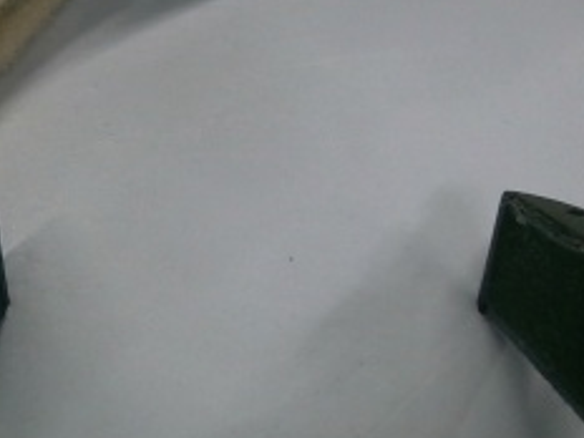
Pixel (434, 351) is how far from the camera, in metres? Close to 0.103 m.
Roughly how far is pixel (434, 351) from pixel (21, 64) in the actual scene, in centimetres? Approximately 10.5 cm.
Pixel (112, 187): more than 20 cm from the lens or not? No.
